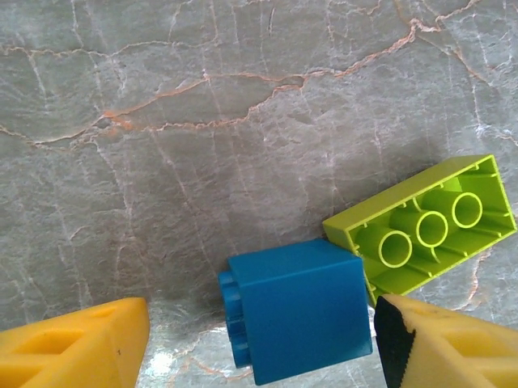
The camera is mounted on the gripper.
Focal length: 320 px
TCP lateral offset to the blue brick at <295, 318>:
1 cm to the right
